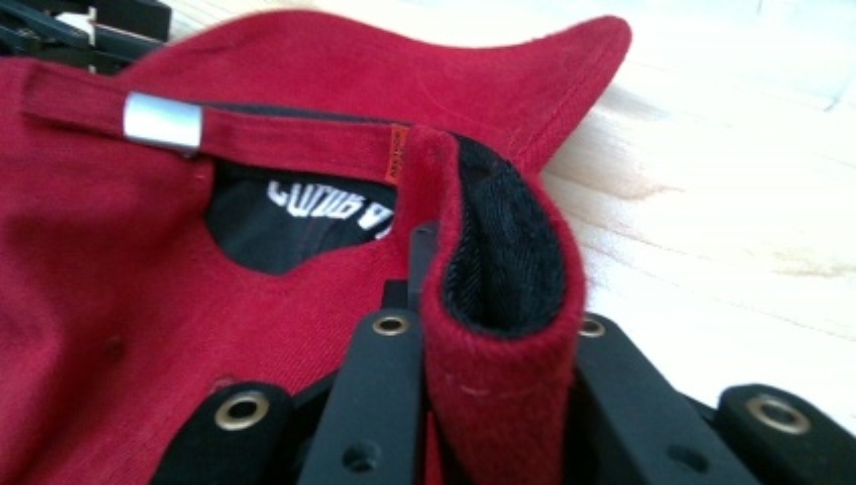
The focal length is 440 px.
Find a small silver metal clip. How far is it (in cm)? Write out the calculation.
Pixel: (162, 122)
Opposite edges: (158, 146), (167, 99)
Apparent size = sqrt((167 - 158)**2 + (146 - 99)**2) = 48 px
Real size ~ 1.8 cm
Depth = focal length * real size / apparent size = 440 * 1.8 / 48 = 16.5 cm
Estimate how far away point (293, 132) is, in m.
0.163
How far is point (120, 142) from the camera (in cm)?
15.6
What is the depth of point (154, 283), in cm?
16.1
